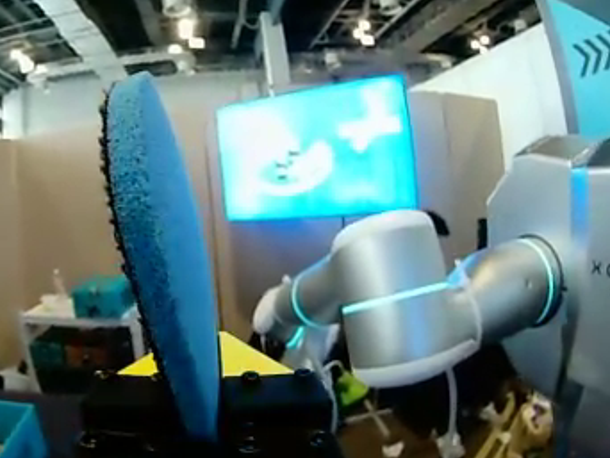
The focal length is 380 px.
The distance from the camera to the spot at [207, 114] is 88.7 in.
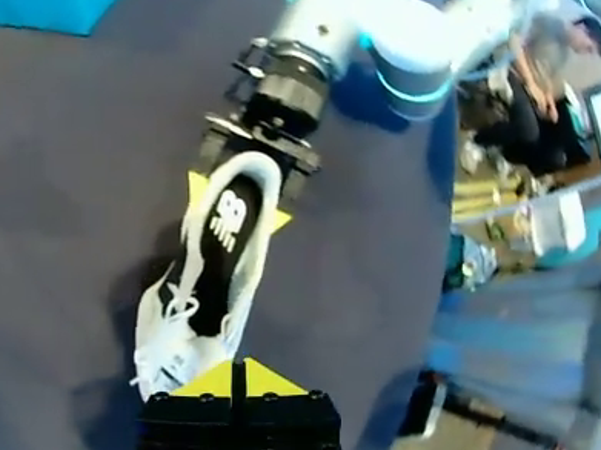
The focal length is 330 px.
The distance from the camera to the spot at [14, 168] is 11.1 in.
